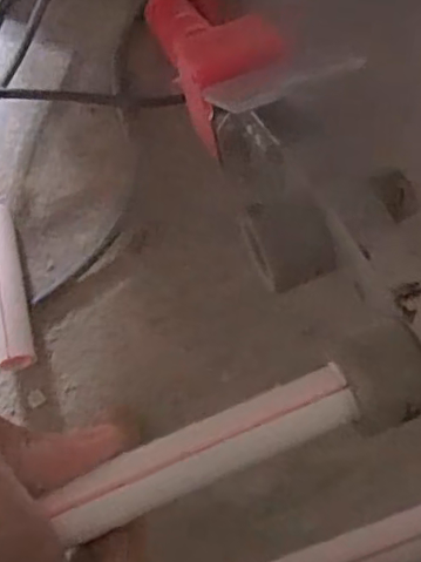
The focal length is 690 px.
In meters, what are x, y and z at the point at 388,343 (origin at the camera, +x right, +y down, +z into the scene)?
(0.060, 0.020, 0.238)

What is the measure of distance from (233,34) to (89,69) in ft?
0.535

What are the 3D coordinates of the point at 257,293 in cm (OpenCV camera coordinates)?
(2.8, 0.7, 41.4)

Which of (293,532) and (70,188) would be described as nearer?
(293,532)

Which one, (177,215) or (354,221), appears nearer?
(354,221)

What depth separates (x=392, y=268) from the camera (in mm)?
250

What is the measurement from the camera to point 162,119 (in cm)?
45.1

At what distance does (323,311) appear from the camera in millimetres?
416

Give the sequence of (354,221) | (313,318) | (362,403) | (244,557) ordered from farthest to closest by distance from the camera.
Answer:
1. (313,318)
2. (244,557)
3. (354,221)
4. (362,403)

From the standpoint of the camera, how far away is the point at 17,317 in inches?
15.12

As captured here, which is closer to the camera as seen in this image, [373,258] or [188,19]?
[373,258]

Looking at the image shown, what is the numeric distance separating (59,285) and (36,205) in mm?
56

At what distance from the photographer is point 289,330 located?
1.338ft

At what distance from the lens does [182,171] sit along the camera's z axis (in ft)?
1.447

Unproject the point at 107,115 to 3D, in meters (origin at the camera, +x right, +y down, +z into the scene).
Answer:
(-0.069, -0.111, 0.454)

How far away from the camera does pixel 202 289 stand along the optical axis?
16.36 inches

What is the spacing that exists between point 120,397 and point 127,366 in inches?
0.70

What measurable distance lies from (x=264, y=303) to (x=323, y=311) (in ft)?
0.116

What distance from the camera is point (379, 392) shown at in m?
0.233

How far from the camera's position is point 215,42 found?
346 millimetres

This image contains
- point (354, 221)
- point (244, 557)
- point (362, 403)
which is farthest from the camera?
point (244, 557)

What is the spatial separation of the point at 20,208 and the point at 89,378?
0.385 ft

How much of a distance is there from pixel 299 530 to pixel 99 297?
0.165 metres
